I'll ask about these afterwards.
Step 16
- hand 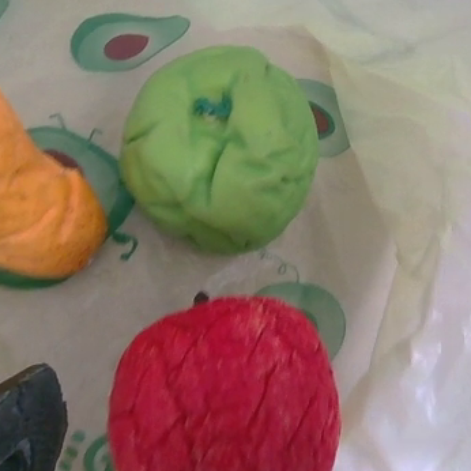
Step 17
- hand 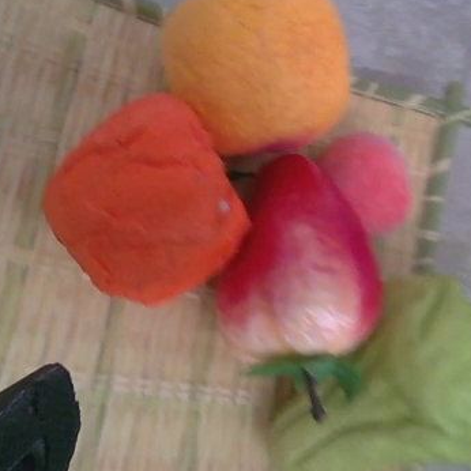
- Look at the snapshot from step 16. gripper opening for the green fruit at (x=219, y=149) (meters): 0.064
